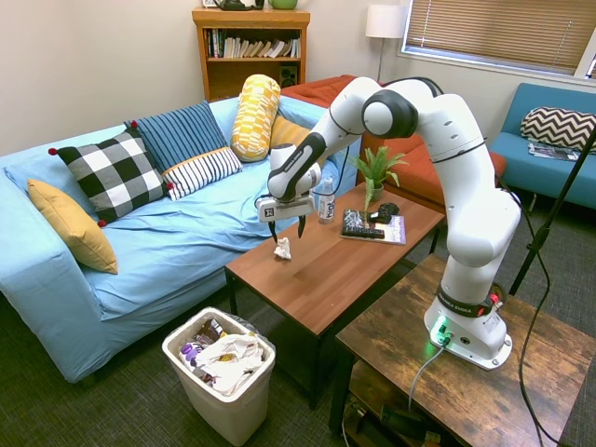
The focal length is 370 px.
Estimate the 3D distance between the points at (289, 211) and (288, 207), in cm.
1.7
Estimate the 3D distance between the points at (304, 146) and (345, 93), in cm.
16.6
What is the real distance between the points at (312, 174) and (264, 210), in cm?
22.5
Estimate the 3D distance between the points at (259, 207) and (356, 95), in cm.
50.6
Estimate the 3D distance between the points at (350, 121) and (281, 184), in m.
0.265
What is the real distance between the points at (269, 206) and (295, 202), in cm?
9.1
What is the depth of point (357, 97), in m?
0.855
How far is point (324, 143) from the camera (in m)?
0.933
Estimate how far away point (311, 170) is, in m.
1.095
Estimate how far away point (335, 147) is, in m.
0.947
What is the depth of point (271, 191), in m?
1.073
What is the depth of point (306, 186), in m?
1.091
